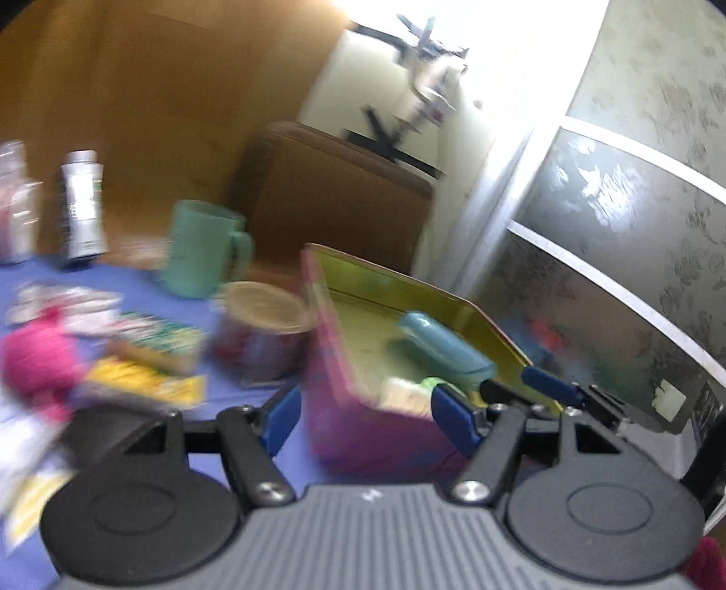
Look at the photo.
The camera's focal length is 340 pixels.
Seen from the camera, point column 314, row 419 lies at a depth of 23.8 cm.
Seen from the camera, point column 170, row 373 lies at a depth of 19.7 cm.
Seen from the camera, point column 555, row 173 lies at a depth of 55.7 cm.
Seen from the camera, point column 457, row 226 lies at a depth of 67.6 cm.
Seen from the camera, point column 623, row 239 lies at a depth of 45.8 cm.
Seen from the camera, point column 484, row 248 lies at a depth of 67.1 cm.
